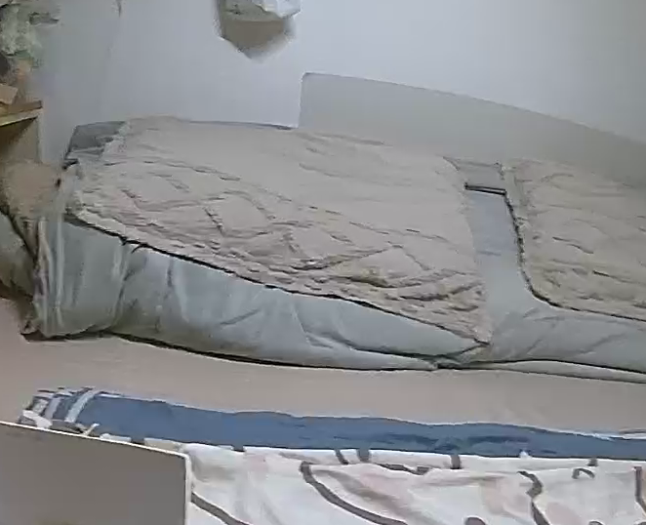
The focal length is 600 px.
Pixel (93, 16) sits 114.7 cm from the camera.
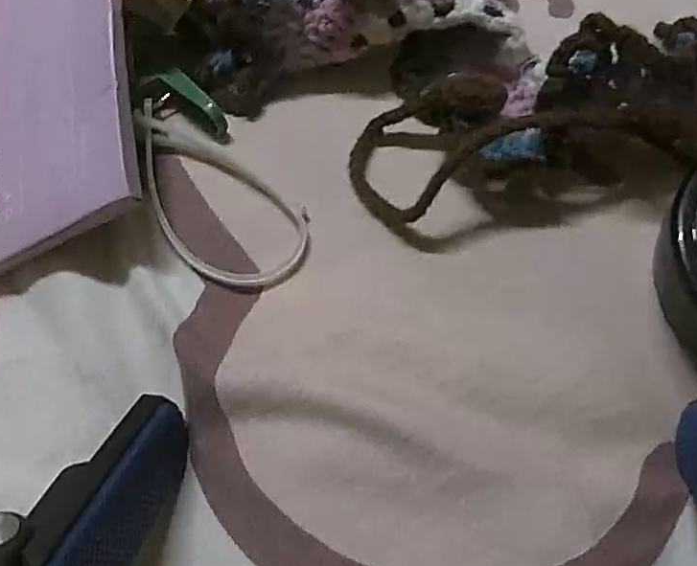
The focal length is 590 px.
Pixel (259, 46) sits 13.9 cm from the camera.
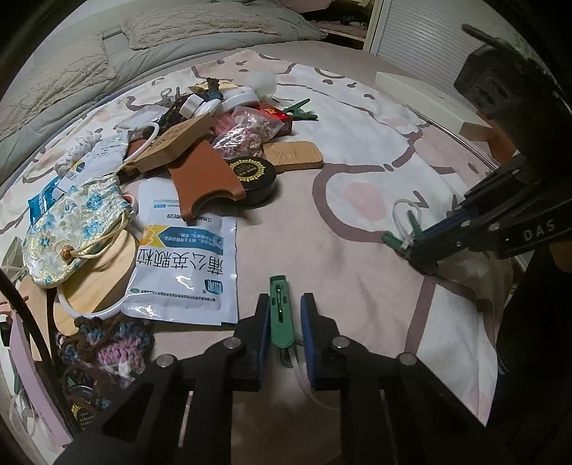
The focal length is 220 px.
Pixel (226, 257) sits 14.0 cm from the camera.
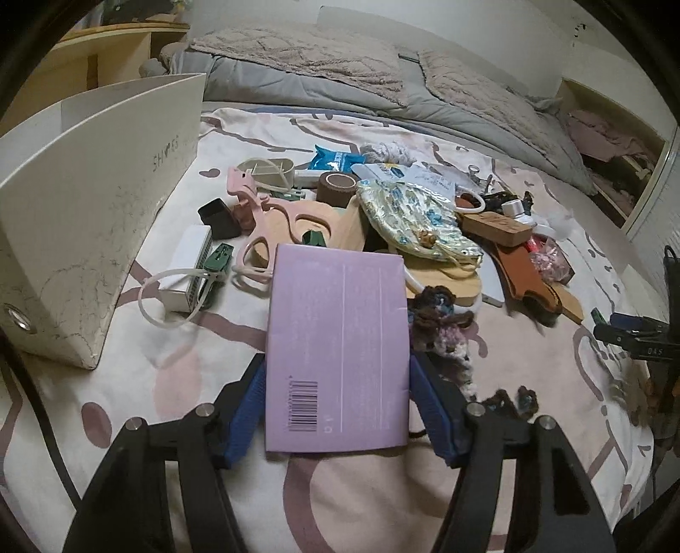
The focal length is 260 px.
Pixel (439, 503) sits 9.0 cm from the camera.
